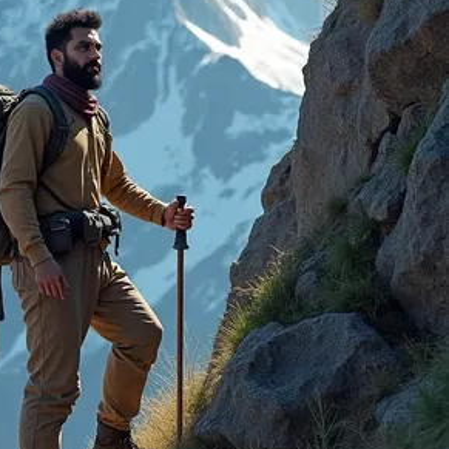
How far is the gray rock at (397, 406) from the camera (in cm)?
618.4
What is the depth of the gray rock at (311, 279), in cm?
819.5
